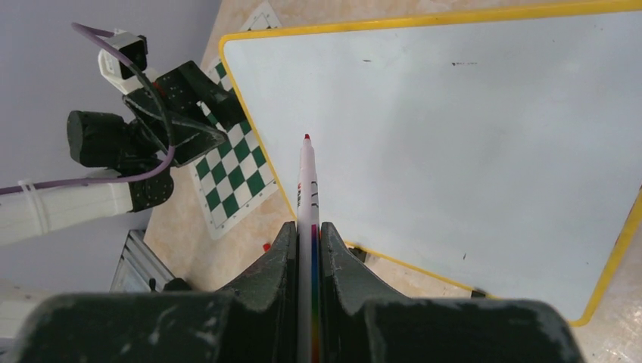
The camera's distance to the spot at (29, 110) is greater than its distance to the red-tipped white marker seen at (307, 178) by 0.408m.
The camera's distance to the spot at (395, 190) is greater than its distance to the spot at (279, 265) by 0.222m.
The camera's distance to the spot at (433, 111) is greater than its distance to the spot at (609, 67) by 0.074m.
Of the spot at (622, 79) and the spot at (570, 238), the shallower in depth is the spot at (622, 79).
Straight-line distance, the red-tipped white marker seen at (307, 178) to the spot at (279, 265): 0.076m.
